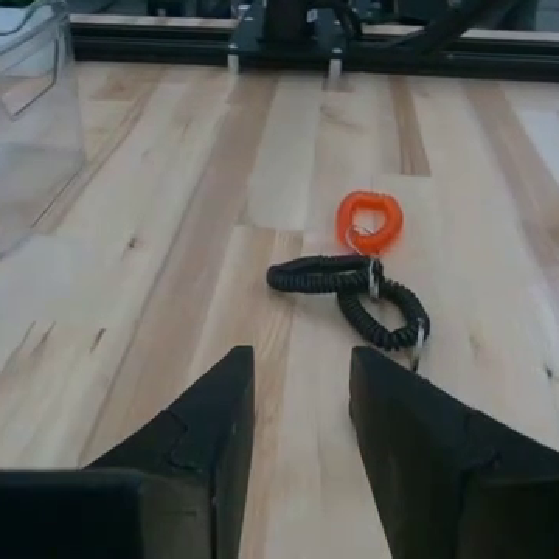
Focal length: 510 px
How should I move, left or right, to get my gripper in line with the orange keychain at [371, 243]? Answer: Right
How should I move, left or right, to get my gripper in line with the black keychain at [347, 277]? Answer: Right
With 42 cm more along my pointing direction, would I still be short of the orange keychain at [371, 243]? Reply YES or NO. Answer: NO
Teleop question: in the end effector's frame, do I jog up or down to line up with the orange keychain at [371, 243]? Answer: Down
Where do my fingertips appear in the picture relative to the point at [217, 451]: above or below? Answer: Above
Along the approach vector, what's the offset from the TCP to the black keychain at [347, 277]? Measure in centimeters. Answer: 15.6 cm
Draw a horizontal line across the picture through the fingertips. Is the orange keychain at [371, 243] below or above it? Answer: Above
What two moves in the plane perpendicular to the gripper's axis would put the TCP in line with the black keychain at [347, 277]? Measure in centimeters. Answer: Right 3.6 cm, down 3.2 cm
